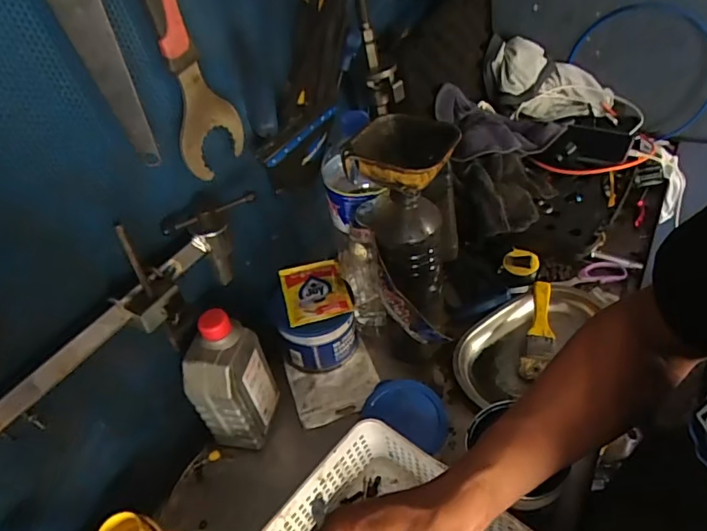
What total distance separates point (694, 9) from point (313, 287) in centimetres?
71.6

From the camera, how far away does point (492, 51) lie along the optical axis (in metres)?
0.91

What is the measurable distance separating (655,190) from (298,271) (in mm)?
604

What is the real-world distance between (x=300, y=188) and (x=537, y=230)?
0.35m

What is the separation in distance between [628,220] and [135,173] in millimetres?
718

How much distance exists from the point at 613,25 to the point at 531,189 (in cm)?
33.3

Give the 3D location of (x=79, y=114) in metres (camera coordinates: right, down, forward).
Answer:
(-0.207, -0.114, 0.413)

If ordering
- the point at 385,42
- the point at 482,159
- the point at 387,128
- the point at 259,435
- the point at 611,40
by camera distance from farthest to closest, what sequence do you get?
1. the point at 611,40
2. the point at 482,159
3. the point at 385,42
4. the point at 259,435
5. the point at 387,128

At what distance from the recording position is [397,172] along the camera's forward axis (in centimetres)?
44.9

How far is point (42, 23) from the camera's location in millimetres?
370

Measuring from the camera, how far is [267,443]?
0.61 metres

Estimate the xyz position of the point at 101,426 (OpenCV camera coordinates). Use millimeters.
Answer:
(-232, 150, 493)

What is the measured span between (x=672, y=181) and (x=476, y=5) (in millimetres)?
440

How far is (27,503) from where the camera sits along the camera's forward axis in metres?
0.45

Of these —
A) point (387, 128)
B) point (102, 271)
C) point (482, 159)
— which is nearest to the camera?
point (102, 271)

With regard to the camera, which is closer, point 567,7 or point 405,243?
point 405,243

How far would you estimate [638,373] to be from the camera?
38.2 centimetres

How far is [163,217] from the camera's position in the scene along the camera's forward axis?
0.49 metres

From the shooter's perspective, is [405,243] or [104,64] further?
[405,243]

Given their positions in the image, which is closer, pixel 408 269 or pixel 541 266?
pixel 408 269

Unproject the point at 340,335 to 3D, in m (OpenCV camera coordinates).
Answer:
(-0.014, 0.087, 0.630)

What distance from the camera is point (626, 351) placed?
15.01 inches

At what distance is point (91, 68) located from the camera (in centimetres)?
39.7
